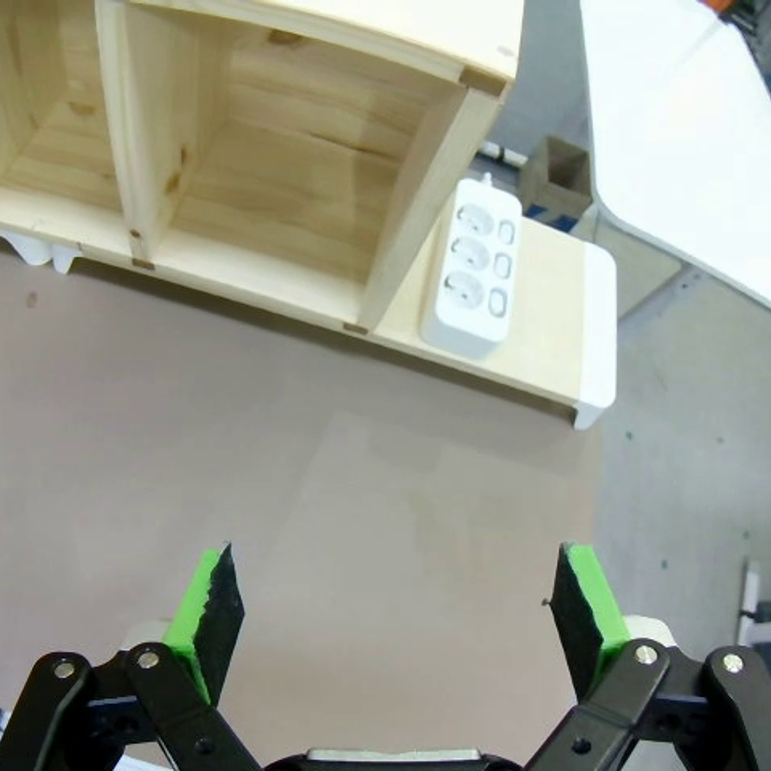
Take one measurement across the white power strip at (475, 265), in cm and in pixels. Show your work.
True size ~ 7.2 cm
Edge pixels: (438, 258), (514, 273)
Size in the image = sqrt((514 - 438)**2 + (273 - 258)**2) = 77 px
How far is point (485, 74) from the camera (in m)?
0.239
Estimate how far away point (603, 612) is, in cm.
10.6
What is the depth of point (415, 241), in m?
0.366
